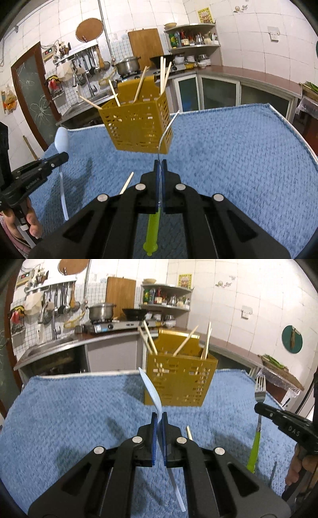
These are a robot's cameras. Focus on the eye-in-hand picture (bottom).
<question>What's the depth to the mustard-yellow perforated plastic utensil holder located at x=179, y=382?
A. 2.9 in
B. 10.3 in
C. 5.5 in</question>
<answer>B</answer>
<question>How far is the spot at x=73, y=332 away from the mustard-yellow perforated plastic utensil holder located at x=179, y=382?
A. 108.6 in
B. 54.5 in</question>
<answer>B</answer>
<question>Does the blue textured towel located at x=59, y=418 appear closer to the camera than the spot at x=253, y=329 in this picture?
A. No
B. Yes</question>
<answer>B</answer>
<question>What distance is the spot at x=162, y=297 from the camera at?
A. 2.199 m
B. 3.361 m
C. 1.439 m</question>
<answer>C</answer>
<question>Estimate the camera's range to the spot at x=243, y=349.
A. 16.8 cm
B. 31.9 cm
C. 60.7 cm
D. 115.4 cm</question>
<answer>D</answer>
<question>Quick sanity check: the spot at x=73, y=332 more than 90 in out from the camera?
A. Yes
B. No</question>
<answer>B</answer>
